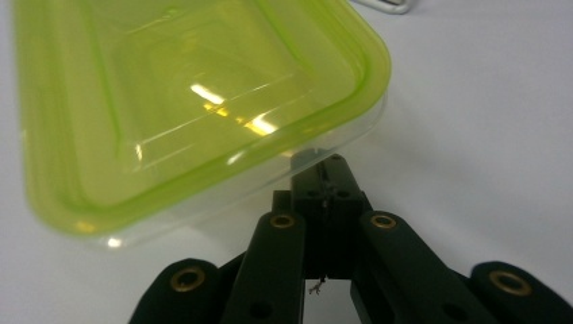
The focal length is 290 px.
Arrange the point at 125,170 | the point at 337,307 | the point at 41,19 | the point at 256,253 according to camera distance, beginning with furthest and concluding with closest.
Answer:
the point at 41,19 → the point at 125,170 → the point at 337,307 → the point at 256,253

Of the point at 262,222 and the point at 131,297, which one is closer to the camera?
the point at 262,222

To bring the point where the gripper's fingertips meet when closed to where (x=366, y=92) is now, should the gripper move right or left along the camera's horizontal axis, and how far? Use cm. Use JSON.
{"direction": "right", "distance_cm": 3.0}

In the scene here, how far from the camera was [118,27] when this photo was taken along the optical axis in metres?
0.175

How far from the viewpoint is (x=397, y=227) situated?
7.0 cm

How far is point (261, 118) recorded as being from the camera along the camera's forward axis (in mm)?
136

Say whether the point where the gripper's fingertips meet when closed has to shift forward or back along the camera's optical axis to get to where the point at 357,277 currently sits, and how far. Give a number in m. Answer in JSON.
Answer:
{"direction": "back", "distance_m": 0.037}

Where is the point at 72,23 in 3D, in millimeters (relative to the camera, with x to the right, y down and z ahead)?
(-131, -85, 178)

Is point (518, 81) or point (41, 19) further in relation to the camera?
point (41, 19)

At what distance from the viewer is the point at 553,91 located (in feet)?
0.473

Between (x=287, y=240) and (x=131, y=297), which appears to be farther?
(x=131, y=297)

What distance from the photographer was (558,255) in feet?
0.382

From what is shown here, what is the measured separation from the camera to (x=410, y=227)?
69mm

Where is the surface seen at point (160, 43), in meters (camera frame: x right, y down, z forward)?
(-0.072, -0.068, 0.167)

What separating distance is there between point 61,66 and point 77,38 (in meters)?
0.021

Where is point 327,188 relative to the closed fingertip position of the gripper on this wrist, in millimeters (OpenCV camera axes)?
(3, -1, -30)

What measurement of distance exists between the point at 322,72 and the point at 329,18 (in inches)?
1.62

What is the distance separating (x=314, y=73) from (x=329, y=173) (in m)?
0.075

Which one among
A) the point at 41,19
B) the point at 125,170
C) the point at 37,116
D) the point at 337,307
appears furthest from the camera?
the point at 41,19

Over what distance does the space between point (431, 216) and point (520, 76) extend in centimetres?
9.1

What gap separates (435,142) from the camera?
0.454 feet

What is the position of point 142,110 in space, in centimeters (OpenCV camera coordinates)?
(-7.2, -2.7, 14.8)

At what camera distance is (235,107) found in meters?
0.141

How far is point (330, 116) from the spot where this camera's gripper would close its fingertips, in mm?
33

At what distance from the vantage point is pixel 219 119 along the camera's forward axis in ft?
0.453

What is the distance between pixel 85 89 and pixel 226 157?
101 millimetres

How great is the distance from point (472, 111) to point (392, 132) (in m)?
0.042
